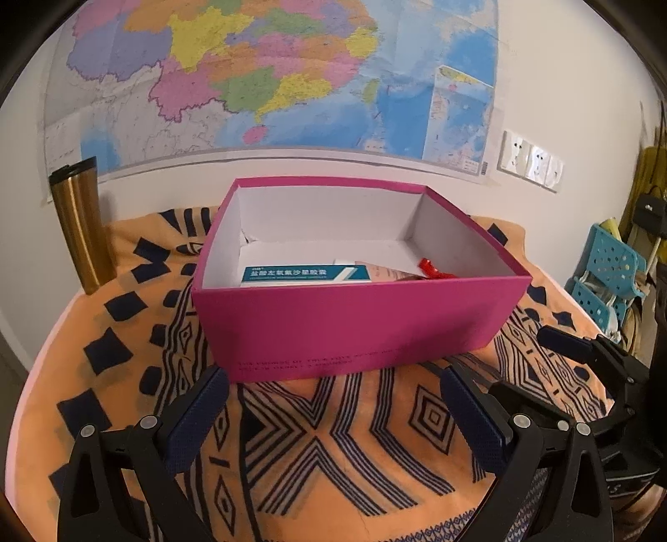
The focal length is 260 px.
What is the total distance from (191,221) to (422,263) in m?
0.34

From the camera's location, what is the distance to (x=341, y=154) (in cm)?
35.4

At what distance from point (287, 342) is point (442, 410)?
148 mm

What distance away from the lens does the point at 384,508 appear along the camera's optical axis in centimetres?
12.9

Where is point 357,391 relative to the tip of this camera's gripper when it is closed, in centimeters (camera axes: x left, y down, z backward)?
(-2.0, 5.0, -7.9)

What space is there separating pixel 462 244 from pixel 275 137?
0.30 meters

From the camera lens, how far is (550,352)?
0.25 meters

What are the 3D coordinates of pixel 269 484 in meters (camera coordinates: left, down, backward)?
(0.045, 0.132, -0.138)

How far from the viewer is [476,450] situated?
0.07 meters

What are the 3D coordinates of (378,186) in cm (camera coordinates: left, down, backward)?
(-6.5, -15.7, -35.0)

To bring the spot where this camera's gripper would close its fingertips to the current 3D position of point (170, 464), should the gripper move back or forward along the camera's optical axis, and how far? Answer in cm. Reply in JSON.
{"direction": "back", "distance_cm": 8.0}

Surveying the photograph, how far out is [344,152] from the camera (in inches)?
13.91

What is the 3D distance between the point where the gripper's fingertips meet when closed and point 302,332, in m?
0.05

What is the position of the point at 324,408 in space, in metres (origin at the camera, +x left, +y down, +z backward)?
(0.008, 0.092, -0.191)

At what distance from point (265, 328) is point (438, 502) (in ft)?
0.59

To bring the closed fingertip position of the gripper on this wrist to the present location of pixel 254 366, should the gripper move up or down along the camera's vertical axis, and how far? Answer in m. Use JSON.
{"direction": "down", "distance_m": 0.023}

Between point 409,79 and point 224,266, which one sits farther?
point 409,79

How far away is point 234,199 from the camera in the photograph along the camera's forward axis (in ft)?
0.95

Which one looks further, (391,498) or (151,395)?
(151,395)

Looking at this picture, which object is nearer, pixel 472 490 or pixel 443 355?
pixel 472 490

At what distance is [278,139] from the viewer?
325mm

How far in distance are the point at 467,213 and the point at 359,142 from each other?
26.1 centimetres

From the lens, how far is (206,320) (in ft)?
0.49

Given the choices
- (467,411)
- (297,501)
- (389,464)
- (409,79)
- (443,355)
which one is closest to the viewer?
(467,411)

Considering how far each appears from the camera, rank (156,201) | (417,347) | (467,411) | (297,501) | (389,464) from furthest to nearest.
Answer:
1. (156,201)
2. (417,347)
3. (389,464)
4. (297,501)
5. (467,411)

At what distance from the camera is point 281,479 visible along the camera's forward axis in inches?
5.60

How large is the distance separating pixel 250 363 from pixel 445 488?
0.18 metres
